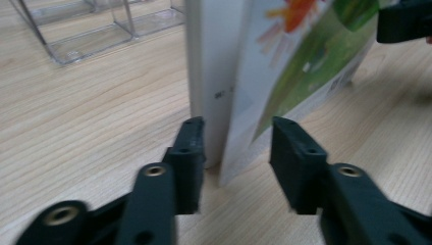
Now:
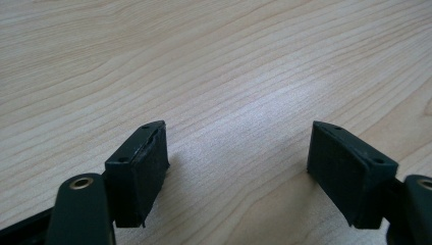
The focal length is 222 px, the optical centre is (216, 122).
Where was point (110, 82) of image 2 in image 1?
out of view
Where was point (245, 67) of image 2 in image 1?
[77, 151]
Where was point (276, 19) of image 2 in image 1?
[122, 100]
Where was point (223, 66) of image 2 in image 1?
[55, 152]
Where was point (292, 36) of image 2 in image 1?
[132, 114]
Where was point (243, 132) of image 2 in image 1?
hidden
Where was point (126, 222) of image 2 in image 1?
on the gripper
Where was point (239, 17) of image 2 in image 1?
[89, 100]
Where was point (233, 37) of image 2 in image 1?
[76, 120]
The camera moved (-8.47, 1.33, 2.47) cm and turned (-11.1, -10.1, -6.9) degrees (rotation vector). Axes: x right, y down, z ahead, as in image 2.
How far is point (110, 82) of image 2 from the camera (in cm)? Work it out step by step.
In image 1: out of view, so can't triangulate
Estimated depth ≈ 13.5 cm
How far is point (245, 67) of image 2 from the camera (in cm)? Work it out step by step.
In image 1: (77, 151)
Lens distortion: small
Without the rotation = (77, 151) rotated by (11.1, 10.1, 6.9) degrees = (127, 94)
Parallax in x = 127 - 245 = -118 px
Pixels from centre = 127 - 216 = -89 px
Depth = (focal length · move right - pixels from centre · move ahead) / parallax = (222 · (-8.47) - (-89) · 2.47) / (-118) = (-1880.34 - (-219.83)) / (-118) = -1660.51 / (-118) = 14.1 cm
